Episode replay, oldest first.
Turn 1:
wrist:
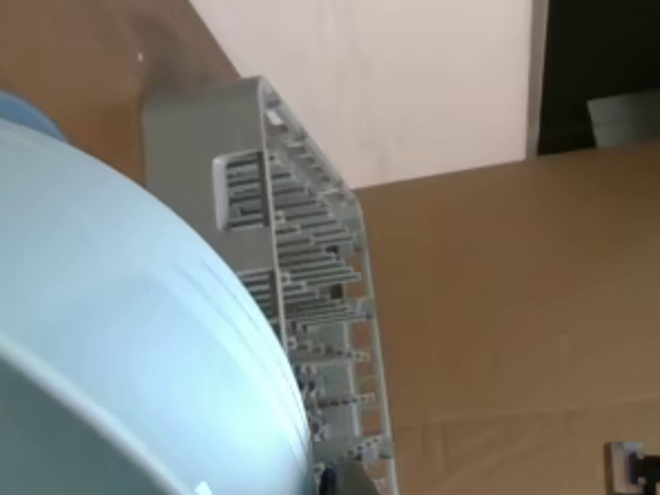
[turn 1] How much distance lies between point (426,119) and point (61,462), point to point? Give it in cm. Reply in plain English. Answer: Around 96.7 centimetres, point to point.
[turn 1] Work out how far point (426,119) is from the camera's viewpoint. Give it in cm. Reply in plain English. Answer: Point (426,119) sits about 103.9 centimetres away.
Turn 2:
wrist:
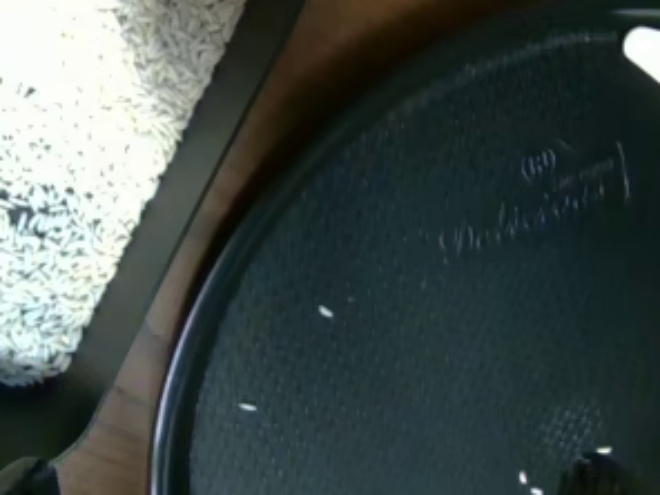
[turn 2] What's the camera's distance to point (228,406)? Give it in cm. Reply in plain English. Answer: Roughly 26.4 centimetres.
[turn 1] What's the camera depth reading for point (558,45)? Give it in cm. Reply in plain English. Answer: 91.0 centimetres.
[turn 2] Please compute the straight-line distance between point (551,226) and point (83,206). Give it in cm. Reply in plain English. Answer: Approximately 17.2 centimetres.
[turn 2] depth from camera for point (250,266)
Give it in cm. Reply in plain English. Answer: Roughly 25.0 centimetres from the viewpoint.
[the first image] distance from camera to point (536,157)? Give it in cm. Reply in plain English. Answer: That's 119.3 centimetres.
